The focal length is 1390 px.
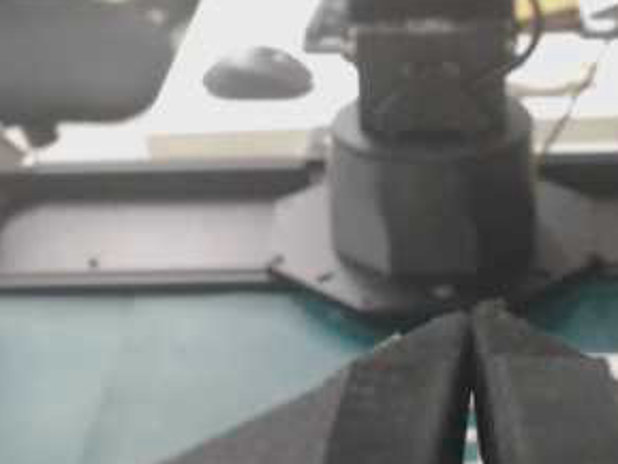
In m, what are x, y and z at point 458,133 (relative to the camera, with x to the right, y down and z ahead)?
(0.071, -0.047, 0.660)

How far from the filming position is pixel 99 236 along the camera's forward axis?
32.58 inches

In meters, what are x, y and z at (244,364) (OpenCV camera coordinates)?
(-0.032, 0.065, 0.688)

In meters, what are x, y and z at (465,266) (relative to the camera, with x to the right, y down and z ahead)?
(0.077, 0.017, 0.686)

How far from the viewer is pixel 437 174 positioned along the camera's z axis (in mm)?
658

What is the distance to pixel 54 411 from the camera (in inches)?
26.18

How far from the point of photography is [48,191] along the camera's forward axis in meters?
0.88

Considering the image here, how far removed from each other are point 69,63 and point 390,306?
44.58 inches

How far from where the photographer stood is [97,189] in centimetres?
87.9

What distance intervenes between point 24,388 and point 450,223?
221mm

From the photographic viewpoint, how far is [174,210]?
856 mm

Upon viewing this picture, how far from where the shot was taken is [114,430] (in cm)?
64.3

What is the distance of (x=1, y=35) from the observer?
1.83 metres

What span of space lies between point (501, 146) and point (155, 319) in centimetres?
20.4

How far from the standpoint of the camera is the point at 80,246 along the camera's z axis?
2.679 feet
